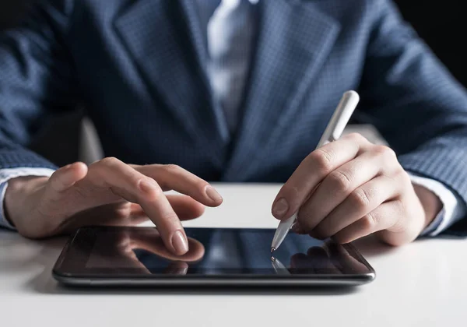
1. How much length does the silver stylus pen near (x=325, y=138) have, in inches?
Around 6 inches
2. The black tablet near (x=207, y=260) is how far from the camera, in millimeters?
Around 639 millimeters
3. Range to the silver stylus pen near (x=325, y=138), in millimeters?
Around 712 millimeters
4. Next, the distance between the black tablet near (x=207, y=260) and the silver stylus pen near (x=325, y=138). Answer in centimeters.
Around 15 centimeters
